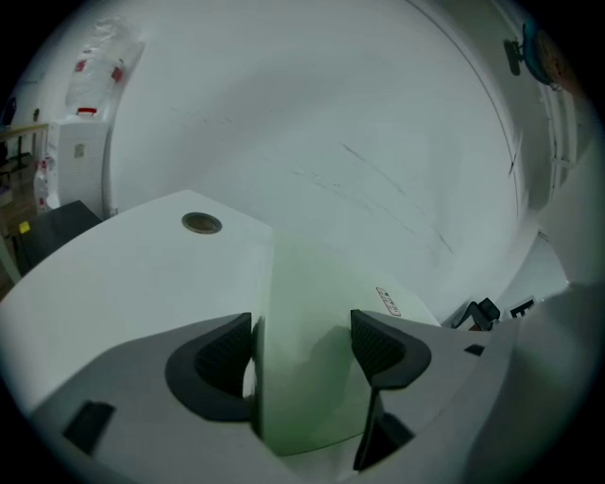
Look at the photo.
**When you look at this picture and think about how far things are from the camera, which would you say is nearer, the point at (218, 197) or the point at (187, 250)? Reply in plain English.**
The point at (187, 250) is the nearer one.

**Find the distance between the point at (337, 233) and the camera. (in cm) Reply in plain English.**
It's 58.5 cm away.

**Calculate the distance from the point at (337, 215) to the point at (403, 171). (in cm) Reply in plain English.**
That's roughly 33.3 cm.

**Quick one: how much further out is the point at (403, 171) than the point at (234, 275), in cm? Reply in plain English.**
Around 30.6 cm deeper.

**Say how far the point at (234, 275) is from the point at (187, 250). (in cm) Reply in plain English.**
My estimate is 7.3 cm.

